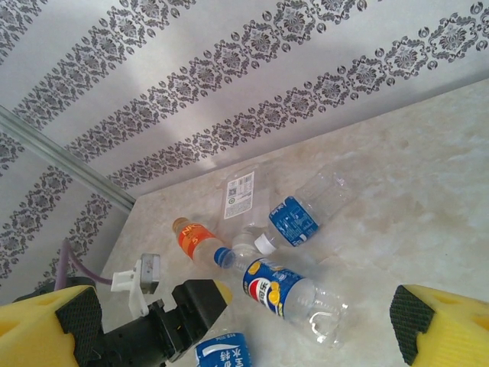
To make the blue-labelled bottle at (340, 181)'s bounding box enclose the orange-label bottle at (194, 233) as well, do you extend it on the left or right side? -> left
If someone named the wrong side of the orange-label bottle at (194, 233) for the blue-labelled bottle at (340, 181) from the camera's view, which side would the error say: left or right? -> left
